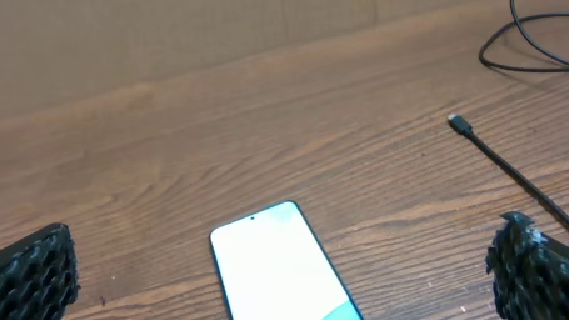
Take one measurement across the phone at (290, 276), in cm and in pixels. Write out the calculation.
Real size ≈ 7.2 cm
Endpoints: (228, 301), (329, 261)
Apparent size = √((329 - 228)² + (301 - 261)²) = 109 px
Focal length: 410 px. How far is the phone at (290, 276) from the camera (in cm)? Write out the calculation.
Distance from the camera = focal length · real size / apparent size = 410 · 7.2 / 109 = 27.1 cm
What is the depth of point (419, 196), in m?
0.325
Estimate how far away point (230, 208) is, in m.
0.350
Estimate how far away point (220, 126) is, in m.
0.467
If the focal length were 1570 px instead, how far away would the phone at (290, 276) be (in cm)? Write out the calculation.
Distance from the camera = focal length · real size / apparent size = 1570 · 7.2 / 109 = 103.7 cm
